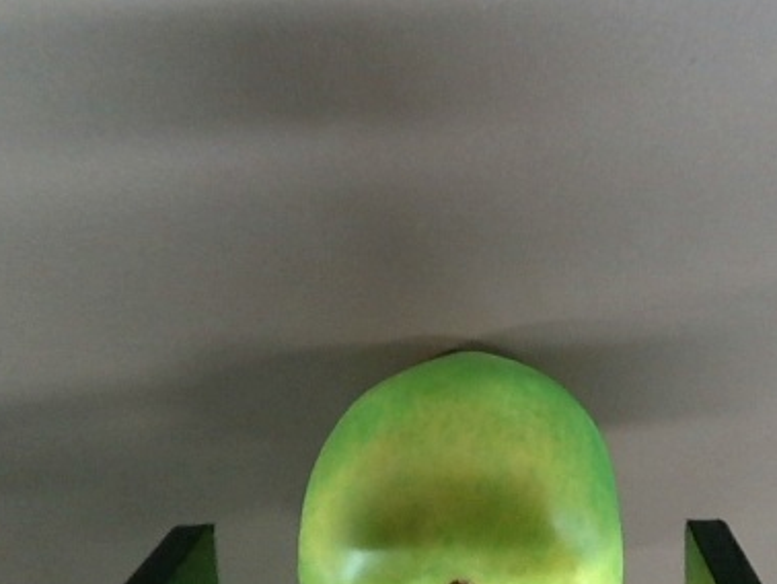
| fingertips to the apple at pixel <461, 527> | 10 mm. |
